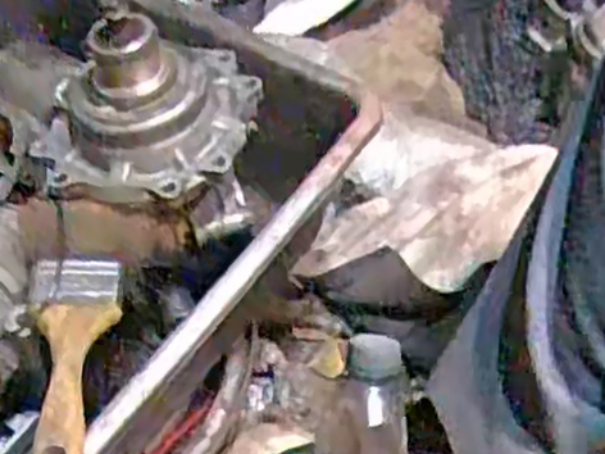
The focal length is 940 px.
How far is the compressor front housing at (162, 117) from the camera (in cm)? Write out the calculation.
Edge pixels: (55, 105), (258, 105)
True span: about 11.3 cm
Span in pixels = 258 - 55 = 203 px
Depth = focal length * true span / span in pixels = 940 * 11.3 / 203 = 52.3 cm
